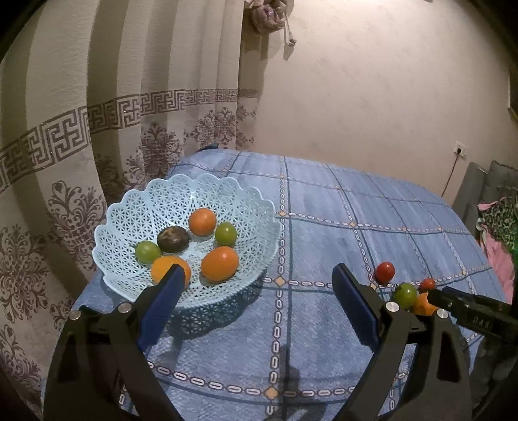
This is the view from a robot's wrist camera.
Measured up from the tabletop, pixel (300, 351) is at 0.000 m.
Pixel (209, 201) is 0.020 m above the tabletop.
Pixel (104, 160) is 0.078 m above the tabletop.
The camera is 0.192 m above the tabletop.
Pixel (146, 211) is 0.023 m above the tabletop.
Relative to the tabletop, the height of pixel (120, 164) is 0.076 m.
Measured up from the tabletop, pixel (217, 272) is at 0.023 m.
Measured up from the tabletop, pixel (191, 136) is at 0.016 m.
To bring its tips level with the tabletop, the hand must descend 0.086 m.
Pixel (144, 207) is 0.028 m above the tabletop.
